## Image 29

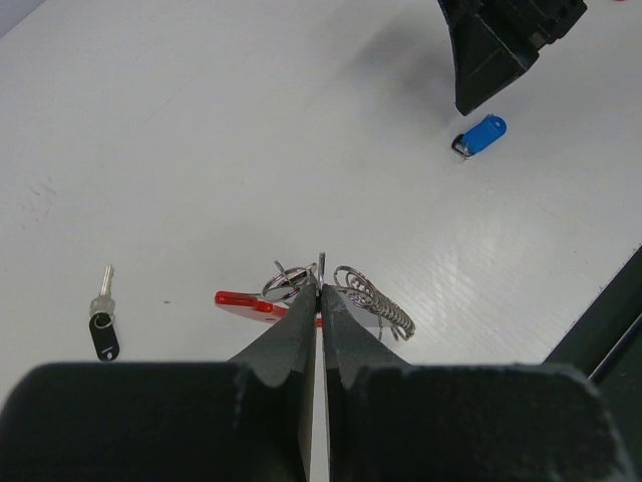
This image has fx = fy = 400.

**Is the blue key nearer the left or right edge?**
Right.

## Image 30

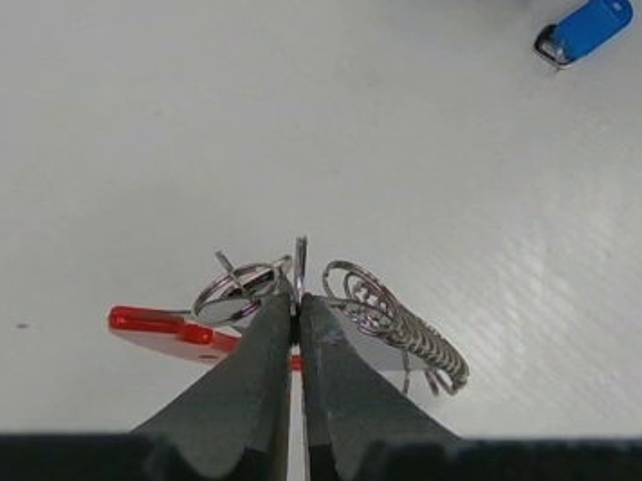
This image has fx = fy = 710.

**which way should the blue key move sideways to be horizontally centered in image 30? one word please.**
Left.

